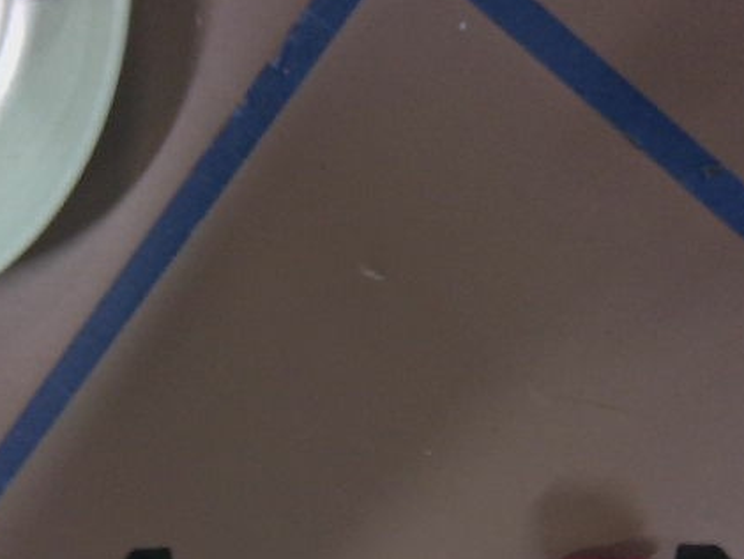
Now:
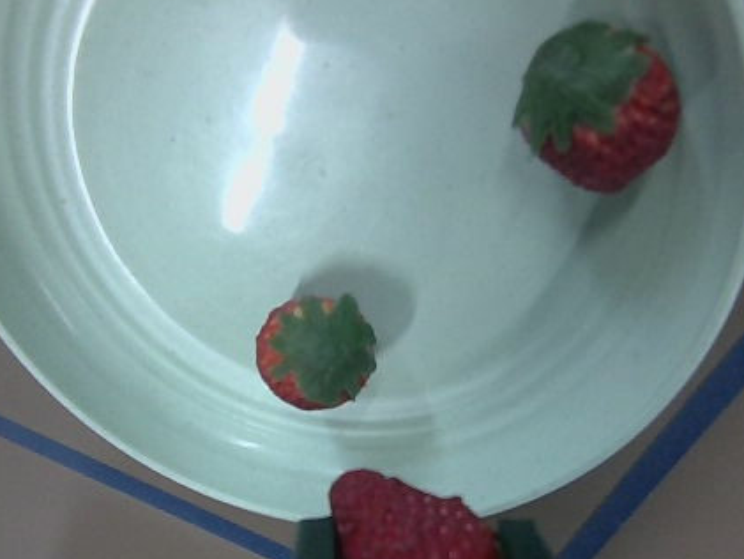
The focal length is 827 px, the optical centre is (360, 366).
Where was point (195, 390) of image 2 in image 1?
out of view
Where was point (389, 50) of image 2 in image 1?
out of view
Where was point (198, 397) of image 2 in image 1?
out of view
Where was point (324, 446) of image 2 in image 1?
out of view
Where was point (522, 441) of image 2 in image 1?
out of view
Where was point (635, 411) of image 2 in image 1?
[48, 231]
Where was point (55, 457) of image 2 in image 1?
out of view
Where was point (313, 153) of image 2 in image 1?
out of view
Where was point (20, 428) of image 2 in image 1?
out of view
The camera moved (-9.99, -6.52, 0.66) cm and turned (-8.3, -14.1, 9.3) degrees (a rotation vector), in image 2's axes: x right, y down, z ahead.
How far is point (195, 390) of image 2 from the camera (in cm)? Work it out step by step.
Match in image 1: out of view, so can't triangulate
Estimated depth: about 24.5 cm
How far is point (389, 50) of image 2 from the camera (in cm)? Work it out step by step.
Match in image 1: out of view, so can't triangulate
Estimated depth: about 18.7 cm
